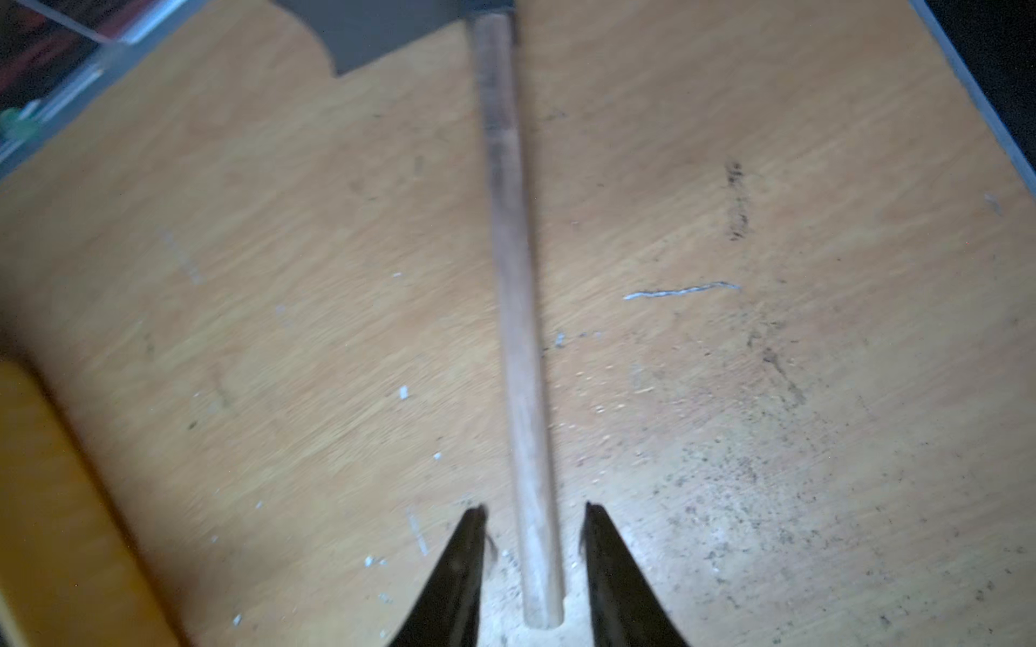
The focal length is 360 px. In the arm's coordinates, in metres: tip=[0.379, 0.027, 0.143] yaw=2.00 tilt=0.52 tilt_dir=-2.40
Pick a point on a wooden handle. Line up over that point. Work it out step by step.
Wooden handle: at (491, 25)
Going straight down, the gripper lands at: (563, 415)
Gap right in the picture ~ -0.038 m
Gap up in the picture ~ 0.207 m
Picture right, in the arm's axes = (cos(yaw), sin(yaw)) = (cos(2.00), sin(2.00)) = (-0.416, 0.909)
Picture up, in the arm's axes = (-sin(yaw), cos(yaw)) = (-0.909, -0.416)
Move = gap right * picture right + gap up * picture up = -0.038 * (-0.416, 0.909) + 0.207 * (-0.909, -0.416) = (-0.172, -0.121) m
New position = tip + move = (0.379, 0.027) + (-0.172, -0.121) = (0.207, -0.094) m
Distance to move = sqrt((-0.172)**2 + (-0.121)**2) = 0.210 m
Lined up already (within 0.02 m)? 0.210 >= 0.02, so no
